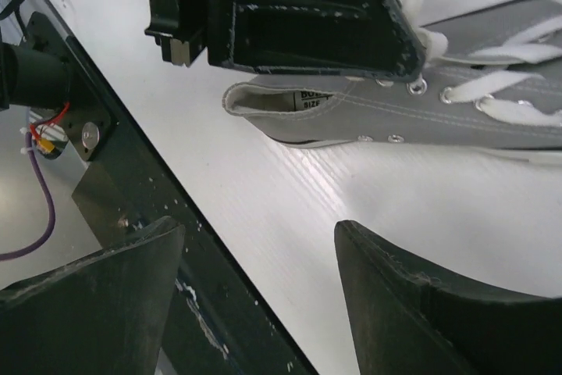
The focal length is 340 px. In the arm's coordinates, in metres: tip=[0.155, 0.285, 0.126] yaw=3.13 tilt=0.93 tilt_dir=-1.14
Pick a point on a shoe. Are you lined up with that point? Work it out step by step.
Shoe: pixel (500, 97)
Going straight down, the gripper lands at: (337, 202)
Offset right in the picture: about 0.096 m
Offset up in the picture: about 0.065 m
Picture right, in the arm's axes = (cos(yaw), sin(yaw)) = (cos(3.13), sin(3.13)) = (-1.000, 0.012)
Picture up, in the arm's axes = (-sin(yaw), cos(yaw)) = (-0.012, -1.000)
Move = offset right * picture right + offset up * picture up = 0.096 * (-1.000, 0.012) + 0.065 * (-0.012, -1.000) = (-0.097, -0.064) m
Goal = tip + move = (0.155, 0.285) + (-0.097, -0.064) = (0.058, 0.221) m
Distance to move = sqrt((-0.097)^2 + (-0.064)^2) = 0.116 m
Lined up (within 0.02 m)? 0.116 >= 0.02, so no
